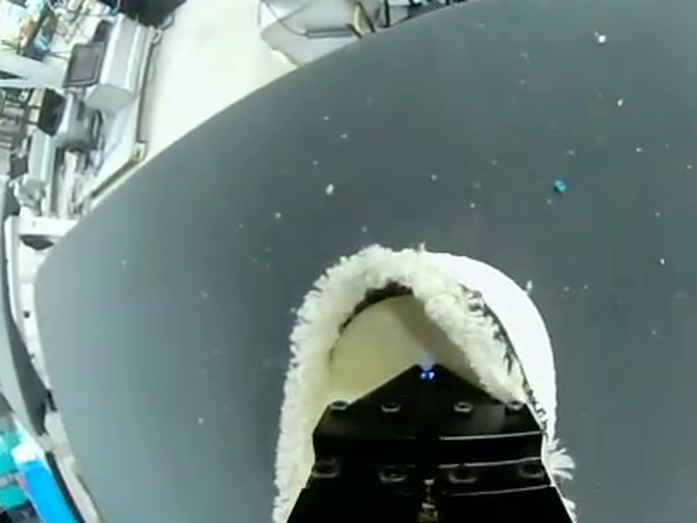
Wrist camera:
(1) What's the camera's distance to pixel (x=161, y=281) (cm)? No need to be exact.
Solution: Depth: 20 centimeters.
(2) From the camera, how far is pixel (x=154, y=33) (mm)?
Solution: About 1501 millimeters from the camera.
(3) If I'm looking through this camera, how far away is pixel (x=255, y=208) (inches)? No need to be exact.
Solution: About 6 inches from the camera.
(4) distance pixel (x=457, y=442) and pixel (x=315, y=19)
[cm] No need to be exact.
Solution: About 91 centimeters, straight-line.
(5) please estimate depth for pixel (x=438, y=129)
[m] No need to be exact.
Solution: 0.13 meters or so.
